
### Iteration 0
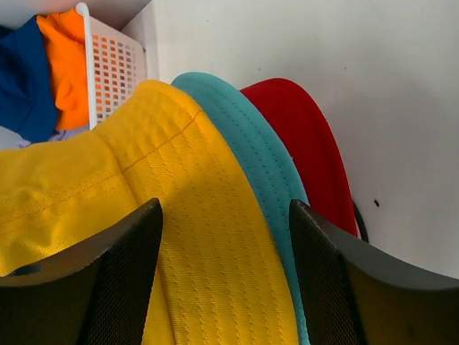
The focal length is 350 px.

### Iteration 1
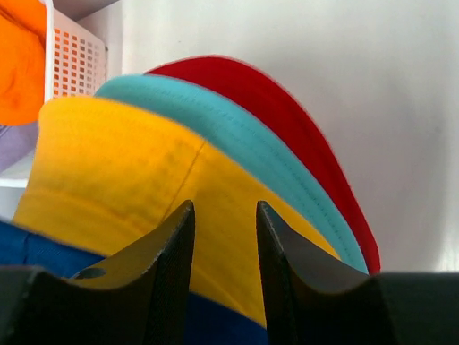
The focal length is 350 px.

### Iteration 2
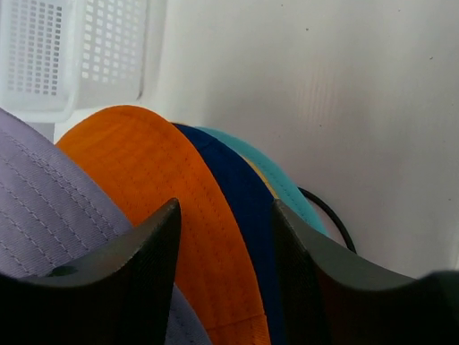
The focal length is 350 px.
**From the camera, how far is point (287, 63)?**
roughly 30.3 cm

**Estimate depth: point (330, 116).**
roughly 27.4 cm

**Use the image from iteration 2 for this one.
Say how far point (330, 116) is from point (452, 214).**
roughly 10.8 cm

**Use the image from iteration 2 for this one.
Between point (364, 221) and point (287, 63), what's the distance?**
roughly 14.7 cm

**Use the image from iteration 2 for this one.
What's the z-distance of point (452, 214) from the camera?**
roughly 21.6 cm

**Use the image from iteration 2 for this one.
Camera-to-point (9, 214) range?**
roughly 11.8 cm

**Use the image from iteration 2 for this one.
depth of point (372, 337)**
roughly 5.3 cm

